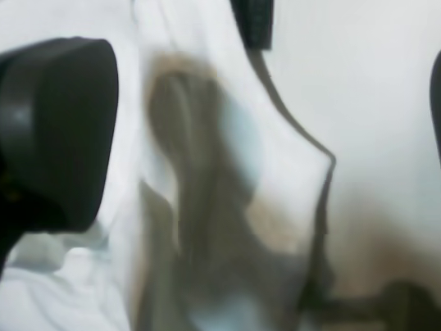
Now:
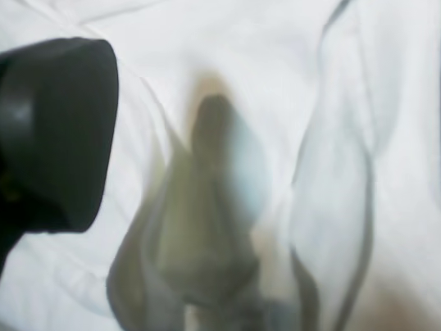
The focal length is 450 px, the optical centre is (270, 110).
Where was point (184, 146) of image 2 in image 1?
hidden
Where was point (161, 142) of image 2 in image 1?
hidden
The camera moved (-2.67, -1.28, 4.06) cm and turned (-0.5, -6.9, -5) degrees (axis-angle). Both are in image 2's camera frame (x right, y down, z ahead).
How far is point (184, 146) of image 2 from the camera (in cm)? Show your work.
In image 1: hidden, so can't triangulate
Depth by eye ≈ 14.9 cm
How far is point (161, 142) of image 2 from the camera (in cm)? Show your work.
In image 1: hidden, so can't triangulate
Depth by eye ≈ 15.5 cm
